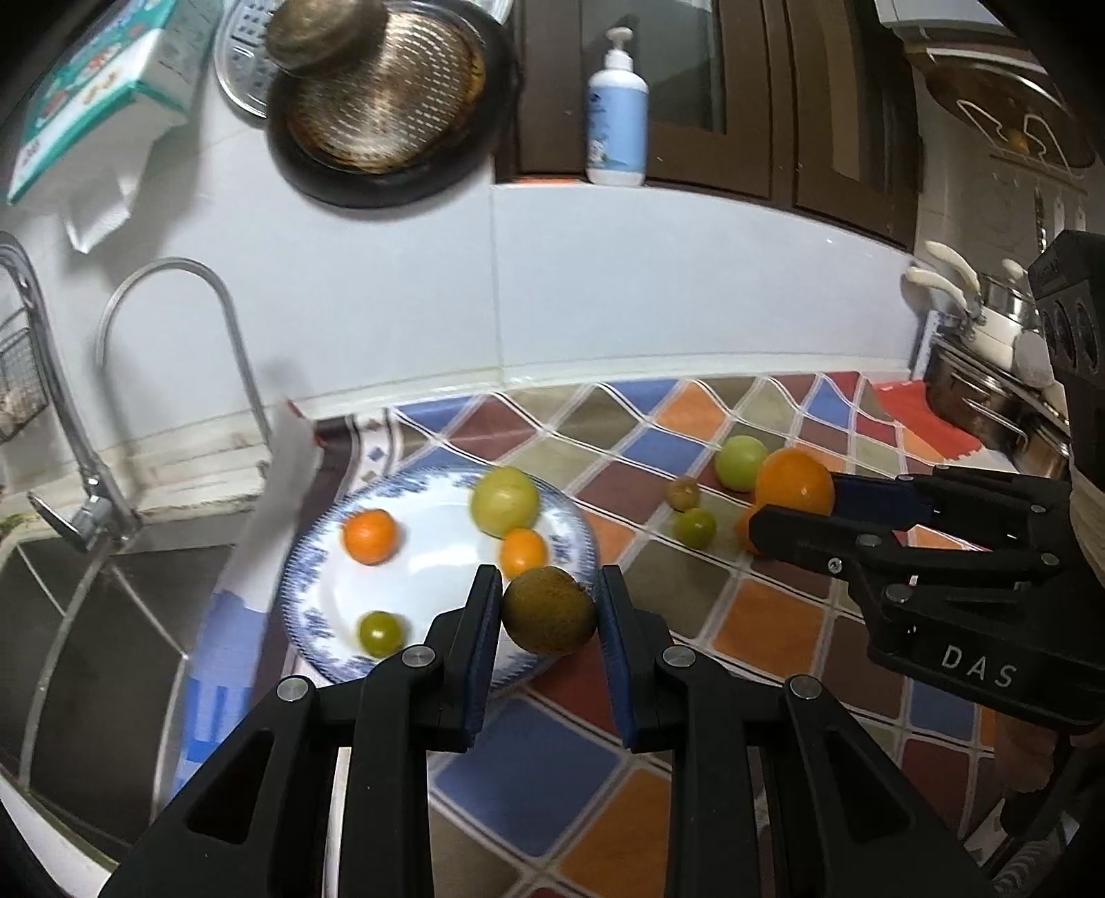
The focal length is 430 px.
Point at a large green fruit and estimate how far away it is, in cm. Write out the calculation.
Position in the image: (503, 500)
Endpoints: (469, 515), (538, 488)
Size in pixels = √((538 - 469)² + (515 - 488)²) = 74 px
Actual size ≈ 5.2 cm
Distance = focal length · actual size / size in pixels = 430 · 5.2 / 74 = 30.2 cm
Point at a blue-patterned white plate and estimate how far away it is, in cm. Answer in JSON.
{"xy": [303, 552], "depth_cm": 27.8}
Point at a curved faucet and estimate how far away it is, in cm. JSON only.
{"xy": [238, 343], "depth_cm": 26.2}
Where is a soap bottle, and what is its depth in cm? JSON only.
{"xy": [617, 111], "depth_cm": 30.1}
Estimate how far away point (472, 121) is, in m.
0.256
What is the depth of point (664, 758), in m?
0.173
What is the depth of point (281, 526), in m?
0.305
